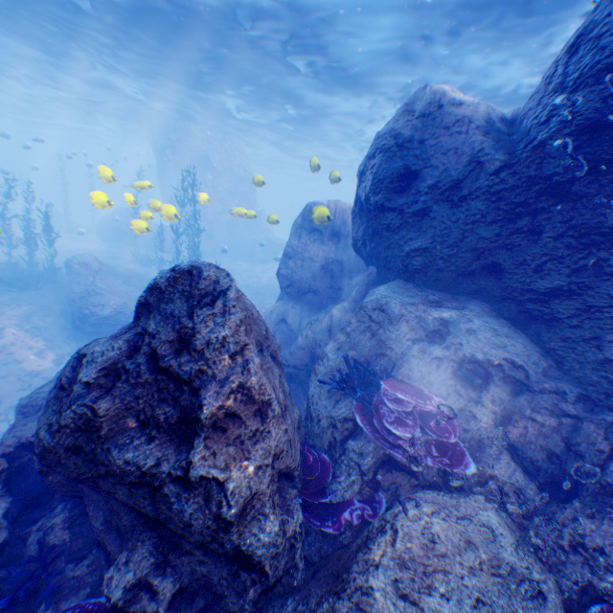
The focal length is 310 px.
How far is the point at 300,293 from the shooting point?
36.5ft

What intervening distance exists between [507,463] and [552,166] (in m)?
3.85

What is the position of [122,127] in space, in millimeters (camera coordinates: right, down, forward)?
(-22314, -21619, 37094)

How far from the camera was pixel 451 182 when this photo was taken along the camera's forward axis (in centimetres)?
519

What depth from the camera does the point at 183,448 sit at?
279 cm

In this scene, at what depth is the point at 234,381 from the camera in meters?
2.99

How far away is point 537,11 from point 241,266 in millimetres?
26079

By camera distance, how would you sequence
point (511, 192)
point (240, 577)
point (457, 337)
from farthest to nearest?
point (457, 337), point (511, 192), point (240, 577)

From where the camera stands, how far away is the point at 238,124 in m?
27.3

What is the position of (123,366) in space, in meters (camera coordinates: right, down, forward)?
(-1.73, 0.56, 2.89)

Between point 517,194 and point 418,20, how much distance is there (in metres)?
10.2

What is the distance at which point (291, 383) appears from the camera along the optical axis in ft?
27.3

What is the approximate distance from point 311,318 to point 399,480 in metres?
6.75

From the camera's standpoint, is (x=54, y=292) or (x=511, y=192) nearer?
(x=511, y=192)

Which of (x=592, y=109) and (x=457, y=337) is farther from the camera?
(x=457, y=337)

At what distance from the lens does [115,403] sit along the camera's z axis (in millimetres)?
2787

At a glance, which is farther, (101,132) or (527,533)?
(101,132)

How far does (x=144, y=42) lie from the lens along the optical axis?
15.0m

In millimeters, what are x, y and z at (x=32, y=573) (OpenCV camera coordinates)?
(-3134, 3046, 3500)

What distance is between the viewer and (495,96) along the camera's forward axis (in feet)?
49.3

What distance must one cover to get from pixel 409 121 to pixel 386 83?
12.7 metres

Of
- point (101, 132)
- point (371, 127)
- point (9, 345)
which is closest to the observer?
point (9, 345)

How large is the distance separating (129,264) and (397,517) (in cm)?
2740
